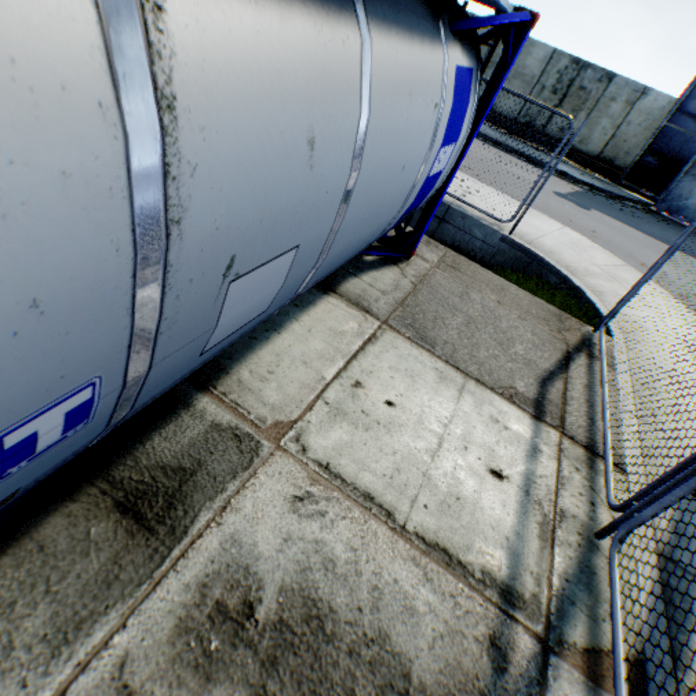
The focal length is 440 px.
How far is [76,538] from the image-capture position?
2293 millimetres

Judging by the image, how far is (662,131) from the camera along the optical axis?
17.3 m

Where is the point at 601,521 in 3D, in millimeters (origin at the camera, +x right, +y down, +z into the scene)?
(2060, 1404, 3854)

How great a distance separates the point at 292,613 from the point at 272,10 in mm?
2796

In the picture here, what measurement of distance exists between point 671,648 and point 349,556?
2.31 meters

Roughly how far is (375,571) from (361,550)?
14 cm

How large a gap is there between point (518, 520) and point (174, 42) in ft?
12.0

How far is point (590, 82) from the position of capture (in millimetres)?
17459

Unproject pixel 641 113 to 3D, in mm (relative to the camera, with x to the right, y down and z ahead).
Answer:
(11374, -9195, 17337)

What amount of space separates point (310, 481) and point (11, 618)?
169cm

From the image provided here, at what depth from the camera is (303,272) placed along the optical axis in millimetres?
2723

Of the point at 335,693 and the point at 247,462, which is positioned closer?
the point at 335,693

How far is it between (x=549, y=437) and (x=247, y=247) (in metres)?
3.71

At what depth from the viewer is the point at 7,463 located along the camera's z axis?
1.32m

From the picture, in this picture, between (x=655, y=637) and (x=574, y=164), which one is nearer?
(x=655, y=637)

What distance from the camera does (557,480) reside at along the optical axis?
13.2 feet

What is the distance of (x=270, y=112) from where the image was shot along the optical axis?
5.23 ft

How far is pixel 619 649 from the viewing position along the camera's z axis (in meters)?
2.84

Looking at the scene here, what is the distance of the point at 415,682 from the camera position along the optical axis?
2457 mm

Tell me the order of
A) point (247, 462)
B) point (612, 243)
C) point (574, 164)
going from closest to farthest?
point (247, 462), point (612, 243), point (574, 164)

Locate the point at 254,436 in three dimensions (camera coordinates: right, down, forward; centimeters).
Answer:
(-68, 62, 316)

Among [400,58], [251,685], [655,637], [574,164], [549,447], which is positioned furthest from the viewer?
[574,164]

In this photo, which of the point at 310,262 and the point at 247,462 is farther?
the point at 247,462
